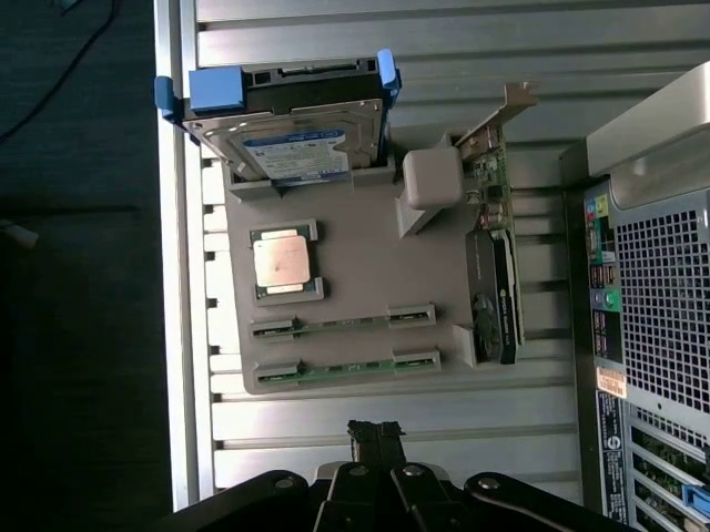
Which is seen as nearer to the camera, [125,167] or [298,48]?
[298,48]

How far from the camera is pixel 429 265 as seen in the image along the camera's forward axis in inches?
14.09

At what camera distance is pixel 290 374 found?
34.2 centimetres

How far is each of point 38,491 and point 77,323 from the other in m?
0.488

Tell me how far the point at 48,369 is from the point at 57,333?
0.107 meters

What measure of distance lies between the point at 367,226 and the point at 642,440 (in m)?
0.262

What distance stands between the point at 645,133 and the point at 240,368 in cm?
33.0

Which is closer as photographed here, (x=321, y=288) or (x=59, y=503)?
(x=321, y=288)

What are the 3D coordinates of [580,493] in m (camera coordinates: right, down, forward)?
(0.185, 0.182, 0.353)

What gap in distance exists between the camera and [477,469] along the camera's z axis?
358mm

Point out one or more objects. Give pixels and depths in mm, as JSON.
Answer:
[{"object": "grey parts holder", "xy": [355, 283], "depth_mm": 359}, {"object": "square silver processor", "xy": [280, 263], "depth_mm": 347}, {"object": "expansion card", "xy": [494, 278], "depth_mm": 286}, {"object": "hard drive", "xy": [294, 137], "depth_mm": 251}]

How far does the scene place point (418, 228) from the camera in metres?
0.329

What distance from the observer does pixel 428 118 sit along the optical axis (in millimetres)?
373

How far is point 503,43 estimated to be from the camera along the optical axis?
0.374 meters

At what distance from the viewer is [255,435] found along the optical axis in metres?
0.366

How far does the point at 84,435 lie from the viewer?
122.7cm

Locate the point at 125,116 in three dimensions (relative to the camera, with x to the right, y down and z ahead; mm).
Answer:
(-669, -453, 1269)

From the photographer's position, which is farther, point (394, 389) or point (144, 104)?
point (144, 104)
